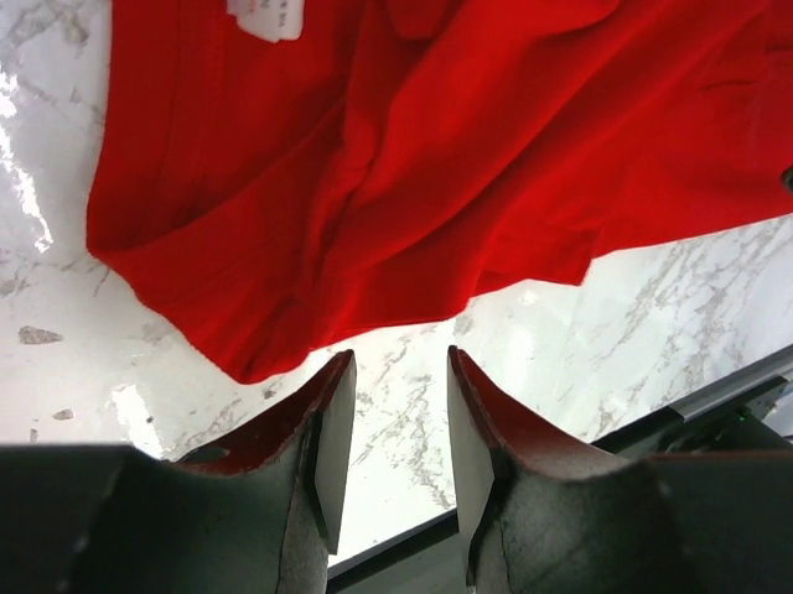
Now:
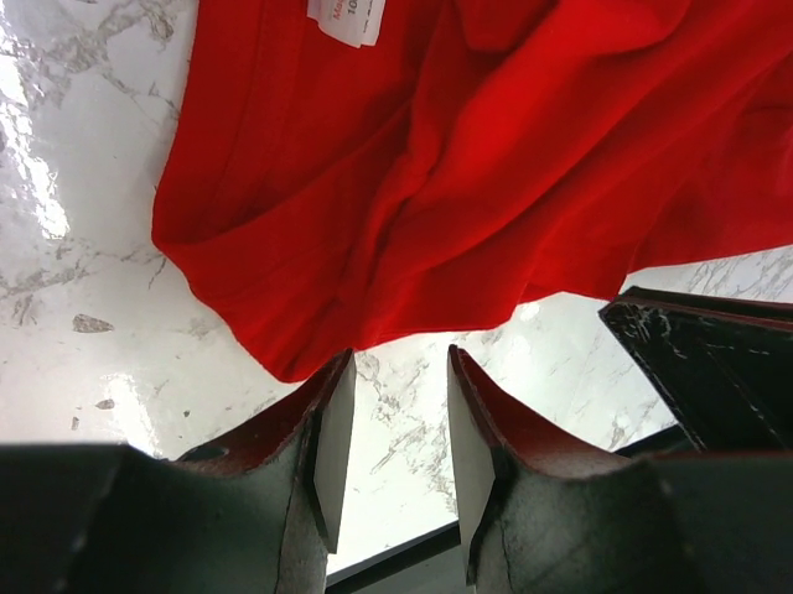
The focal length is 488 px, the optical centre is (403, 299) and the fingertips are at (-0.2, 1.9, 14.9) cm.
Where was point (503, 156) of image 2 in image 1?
[447, 145]
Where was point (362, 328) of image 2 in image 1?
[314, 326]
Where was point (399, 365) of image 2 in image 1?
[367, 361]
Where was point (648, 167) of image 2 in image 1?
[604, 149]
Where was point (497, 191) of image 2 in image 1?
[443, 181]
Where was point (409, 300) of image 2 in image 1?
[362, 295]
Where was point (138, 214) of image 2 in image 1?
[73, 223]
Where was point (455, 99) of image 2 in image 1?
[387, 89]
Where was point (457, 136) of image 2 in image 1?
[392, 127]
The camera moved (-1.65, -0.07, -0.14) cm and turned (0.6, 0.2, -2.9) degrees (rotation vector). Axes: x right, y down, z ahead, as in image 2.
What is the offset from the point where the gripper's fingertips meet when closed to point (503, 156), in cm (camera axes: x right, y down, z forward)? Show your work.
Same point in image 1: (447, 145)
Lens distortion: small
Without the rotation = (447, 145) rotated by (-0.6, -0.2, 2.9) degrees = (453, 153)
Disparity in x = 453 − 503 = -50 px
Pixels from centre = 453 − 403 = 50 px
Depth = (focal length × move right − pixels from centre × move ahead) ÷ disparity = (488 × (-1.65) − 50 × (-0.14)) ÷ (-50) = (-805.2 − (-7)) ÷ (-50) = -798.2 ÷ (-50) = 16.0 cm
Right of the camera = (x − centre x) × depth ÷ focal length = (503 − 403) × 16.0 ÷ 488 = 3.3 cm
Down from the camera = (y − centre y) × depth ÷ focal length = (156 − 299) × 16.0 ÷ 488 = -4.7 cm
Offset = (right, down, depth) − fingertips = (3.3, -4.7, 16.0) − (-0.2, 1.9, 14.9) = (3.5, -6.6, 1.1) cm
Between the fingers? no
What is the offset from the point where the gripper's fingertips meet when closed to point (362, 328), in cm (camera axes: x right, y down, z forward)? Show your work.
Same point in image 1: (314, 326)
Lens distortion: small
Without the rotation = (314, 326) rotated by (-0.6, -0.2, 2.9) degrees = (311, 327)
Disparity in x = 311 − 362 = -51 px
Pixels from centre = 311 − 403 = -92 px
Depth = (focal length × move right − pixels from centre × move ahead) ÷ disparity = (488 × (-1.65) − (-92) × (-0.14)) ÷ (-51) = (-805.2 − 12.88) ÷ (-51) = -818.08 ÷ (-51) = 16.0 cm
Right of the camera = (x − centre x) × depth ÷ focal length = (362 − 403) × 16.0 ÷ 488 = -1.3 cm
Down from the camera = (y − centre y) × depth ÷ focal length = (328 − 299) × 16.0 ÷ 488 = 1.0 cm
Offset = (right, down, depth) − fingertips = (-1.3, 1.0, 16.0) − (-0.2, 1.9, 14.9) = (-1.1, -0.9, 1.1) cm
Between the fingers? maybe
